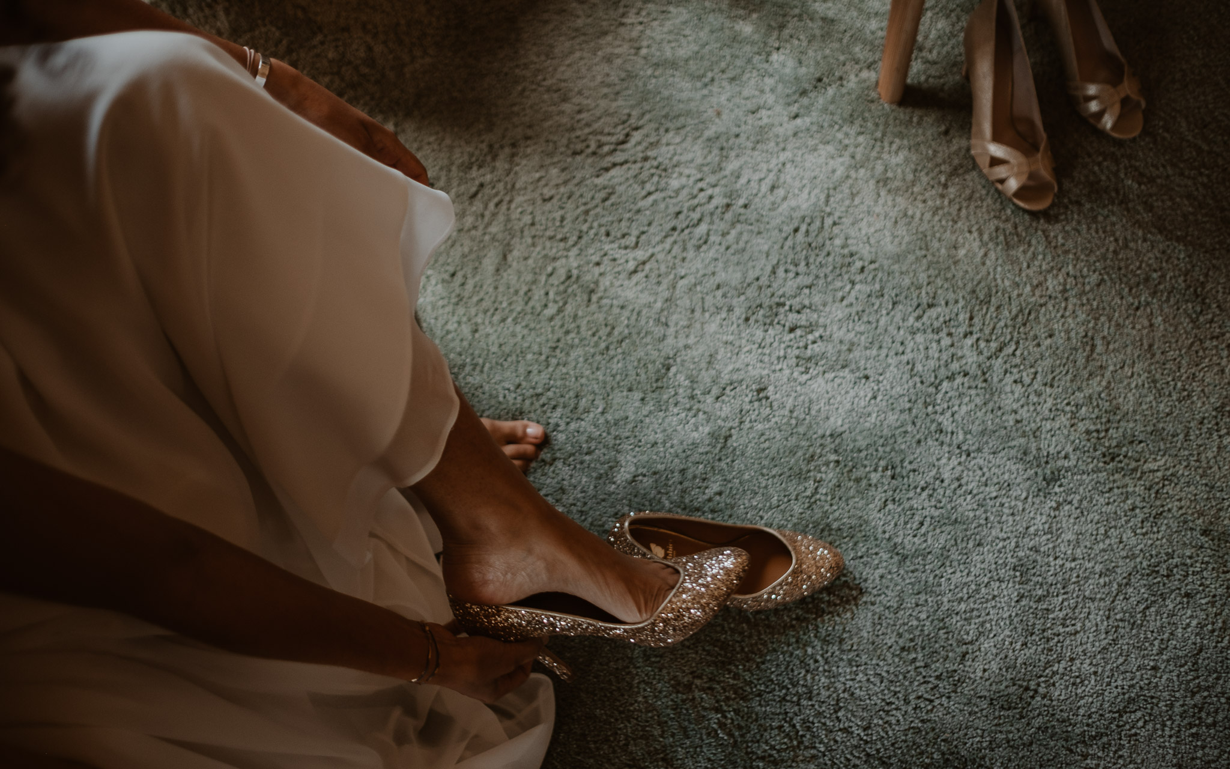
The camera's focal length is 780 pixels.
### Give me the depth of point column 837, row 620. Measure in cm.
Approximately 73.8 cm

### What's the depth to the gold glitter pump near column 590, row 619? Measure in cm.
Approximately 63.4 cm

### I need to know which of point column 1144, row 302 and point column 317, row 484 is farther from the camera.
Point column 1144, row 302

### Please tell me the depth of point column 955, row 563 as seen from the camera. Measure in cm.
Approximately 75.1 cm

